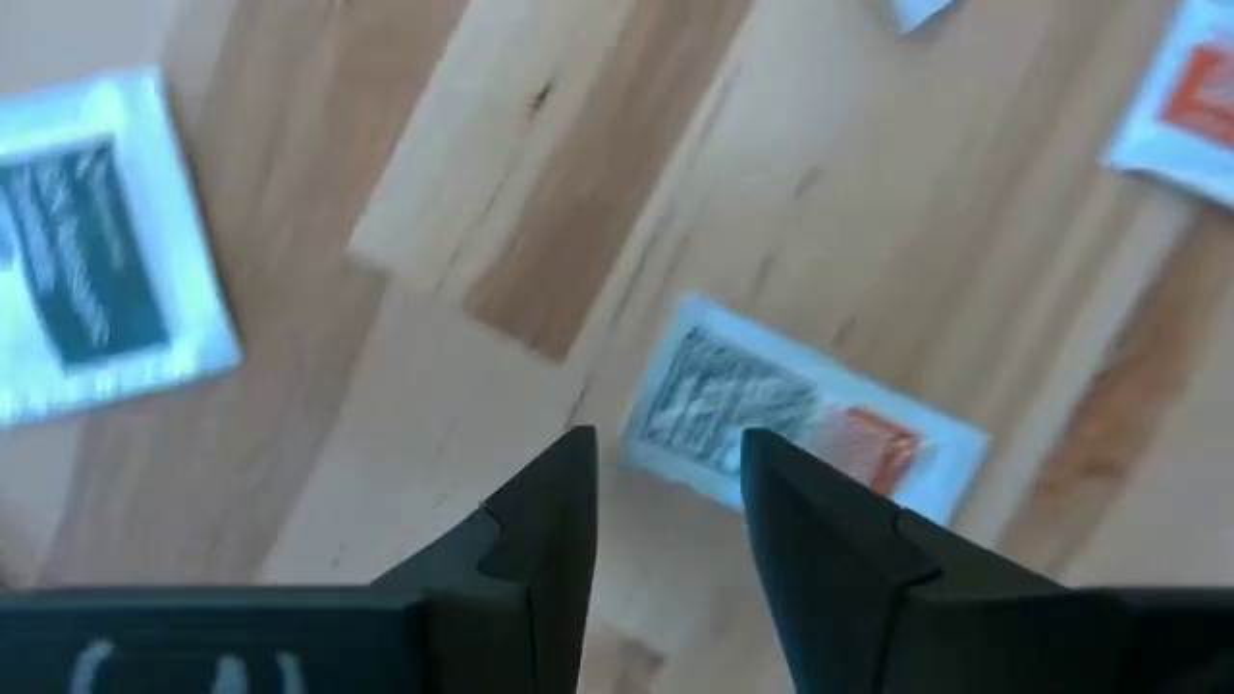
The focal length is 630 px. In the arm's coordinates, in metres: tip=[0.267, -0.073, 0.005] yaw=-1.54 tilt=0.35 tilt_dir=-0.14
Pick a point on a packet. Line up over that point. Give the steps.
Packet: at (801, 417)
Spot straight below the gripper: (672, 452)
Error right in the image ≈ 0.025 m
Error up in the image ≈ 0.006 m
Image right, in the arm's axes = (cos(yaw), sin(yaw)) = (cos(-1.54), sin(-1.54)) = (0.031, -1.000)
Image up, in the arm's axes = (-sin(yaw), cos(yaw)) = (1.000, 0.031)
Move = error right · image right + error up · image up = 0.025 · (0.031, -1.000) + 0.006 · (1.000, 0.031) = (0.007, -0.025) m
Target = tip + move = (0.267, -0.073) + (0.007, -0.025) = (0.274, -0.098) m
Length of the move = √(0.007² + (-0.025)²) = 0.026 m
Lined up before the move (within 0.02 m)? 0.026 ≥ 0.02, so no
